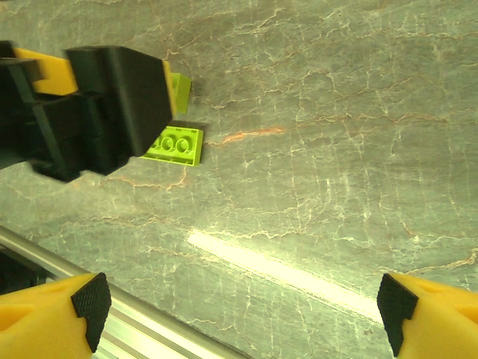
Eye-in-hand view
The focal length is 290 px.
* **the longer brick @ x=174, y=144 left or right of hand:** left
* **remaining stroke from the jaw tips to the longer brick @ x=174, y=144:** 0.180 m
